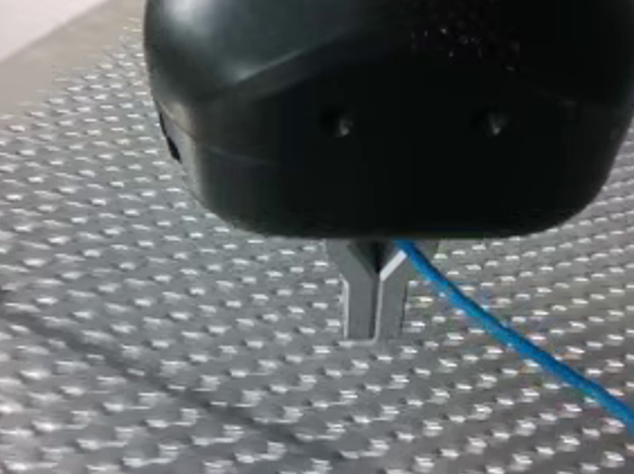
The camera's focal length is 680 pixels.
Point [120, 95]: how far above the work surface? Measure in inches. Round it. 0 inches.
